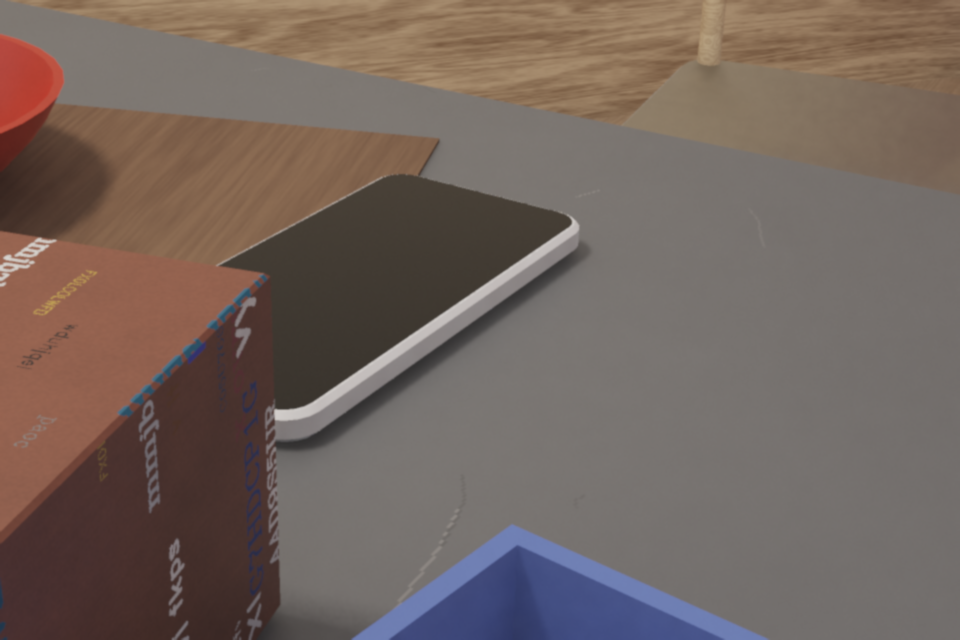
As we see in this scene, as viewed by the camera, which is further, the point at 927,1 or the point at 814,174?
the point at 927,1

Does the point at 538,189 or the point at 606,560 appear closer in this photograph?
the point at 606,560

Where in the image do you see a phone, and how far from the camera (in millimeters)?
(389, 285), 428 millimeters

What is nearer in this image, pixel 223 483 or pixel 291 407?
pixel 223 483

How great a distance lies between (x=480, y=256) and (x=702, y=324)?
0.206 ft

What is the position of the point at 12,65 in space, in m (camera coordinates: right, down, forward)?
(-0.148, -0.081, 0.520)

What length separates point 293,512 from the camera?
0.349m

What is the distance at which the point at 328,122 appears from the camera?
0.567 meters

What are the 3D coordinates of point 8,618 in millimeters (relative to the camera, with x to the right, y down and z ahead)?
(-62, 39, 215)

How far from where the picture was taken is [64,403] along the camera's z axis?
0.242 metres

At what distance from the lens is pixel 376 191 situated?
48.6 cm

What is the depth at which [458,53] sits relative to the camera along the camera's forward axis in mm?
3015

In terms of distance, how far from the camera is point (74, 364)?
0.253 metres

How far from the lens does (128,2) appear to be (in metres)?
2.738

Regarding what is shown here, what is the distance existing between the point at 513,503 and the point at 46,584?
146mm

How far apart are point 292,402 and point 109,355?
0.118 m

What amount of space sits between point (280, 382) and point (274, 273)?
6.0 centimetres

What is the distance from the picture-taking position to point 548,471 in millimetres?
366
